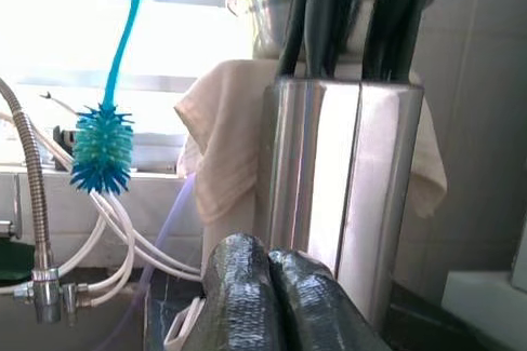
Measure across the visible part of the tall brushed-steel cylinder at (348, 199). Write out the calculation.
Actual span ≈ 11.9 cm
Edge pixels: (258, 184), (403, 208)
Span in the image = √((403 − 258)² + (208 − 184)²) = 147 px
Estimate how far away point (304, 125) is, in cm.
32.1
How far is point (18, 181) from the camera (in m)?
0.532
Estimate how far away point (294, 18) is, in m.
0.349
